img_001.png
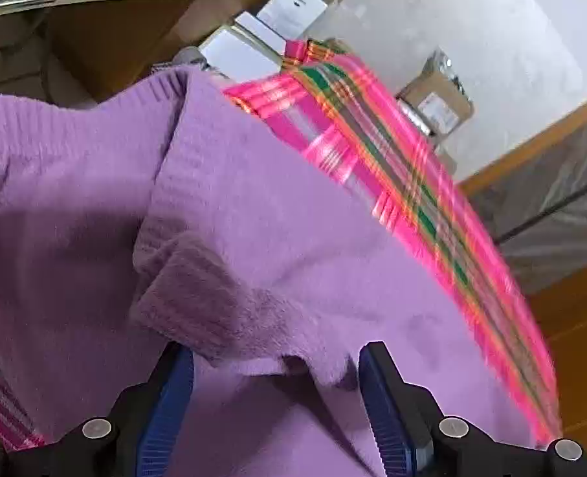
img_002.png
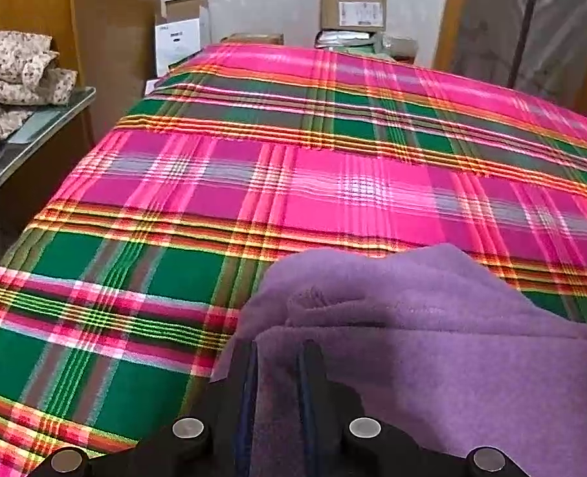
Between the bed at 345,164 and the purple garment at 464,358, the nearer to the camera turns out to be the purple garment.
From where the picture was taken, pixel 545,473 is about 10.2 centimetres away.
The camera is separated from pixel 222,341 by 18.4 centimetres.
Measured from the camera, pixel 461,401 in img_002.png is 12.2 centimetres away.
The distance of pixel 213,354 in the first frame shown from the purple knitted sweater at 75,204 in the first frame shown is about 7.3 centimetres.
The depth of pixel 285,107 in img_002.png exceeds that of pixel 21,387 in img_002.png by 23.2 centimetres.
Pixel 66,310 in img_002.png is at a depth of 18.5 centimetres.
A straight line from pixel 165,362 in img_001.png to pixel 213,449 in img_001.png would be 5.6 centimetres long.
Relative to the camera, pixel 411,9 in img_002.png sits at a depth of 111.9 centimetres.
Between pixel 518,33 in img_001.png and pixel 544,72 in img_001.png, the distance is 16.0 centimetres.
